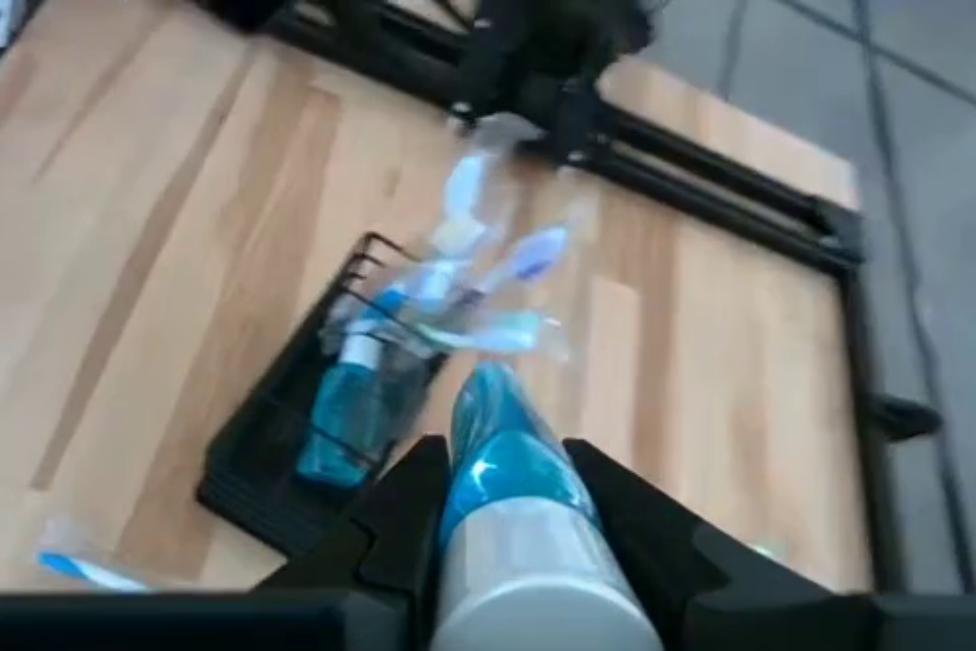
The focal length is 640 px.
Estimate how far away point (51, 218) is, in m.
0.391
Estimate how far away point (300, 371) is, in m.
0.389
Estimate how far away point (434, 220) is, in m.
0.491
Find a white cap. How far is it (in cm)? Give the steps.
Position in the image: (545, 636)
Edges: (439, 601), (635, 601)
Span in pixels = 635 − 439 = 196 px
Actual span ≈ 1.8 cm
Distance from the camera = focal length × actual span ÷ span in pixels = 640 × 1.8 ÷ 196 = 5.9 cm
